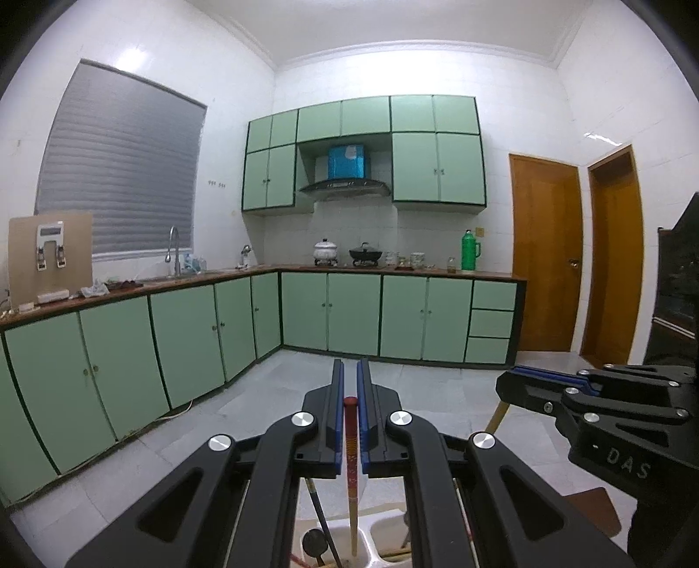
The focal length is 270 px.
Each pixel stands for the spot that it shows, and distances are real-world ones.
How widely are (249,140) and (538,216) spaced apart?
10.037ft

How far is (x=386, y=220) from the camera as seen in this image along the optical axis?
2.52 meters

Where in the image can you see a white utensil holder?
(385, 530)

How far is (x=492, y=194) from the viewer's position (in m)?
2.18

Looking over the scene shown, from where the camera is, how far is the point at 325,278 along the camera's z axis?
225.0 centimetres

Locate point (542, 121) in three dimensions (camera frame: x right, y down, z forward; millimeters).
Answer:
(2083, -1900, 1827)

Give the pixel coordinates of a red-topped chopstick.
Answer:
[350,441]

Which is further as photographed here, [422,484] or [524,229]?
[524,229]

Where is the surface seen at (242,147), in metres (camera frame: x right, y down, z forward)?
(-1.121, -1.580, 2.325)

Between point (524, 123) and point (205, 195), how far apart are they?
3238mm

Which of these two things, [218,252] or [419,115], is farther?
[218,252]

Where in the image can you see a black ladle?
(315, 542)

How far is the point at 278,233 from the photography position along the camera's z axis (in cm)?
285.9

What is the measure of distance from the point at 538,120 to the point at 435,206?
5.634 ft

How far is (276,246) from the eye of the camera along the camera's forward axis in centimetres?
288.9

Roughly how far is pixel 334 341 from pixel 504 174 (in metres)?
2.31

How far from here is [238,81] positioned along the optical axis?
6.526ft

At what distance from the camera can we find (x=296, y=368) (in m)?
2.08

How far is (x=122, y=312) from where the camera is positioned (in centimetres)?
94.2
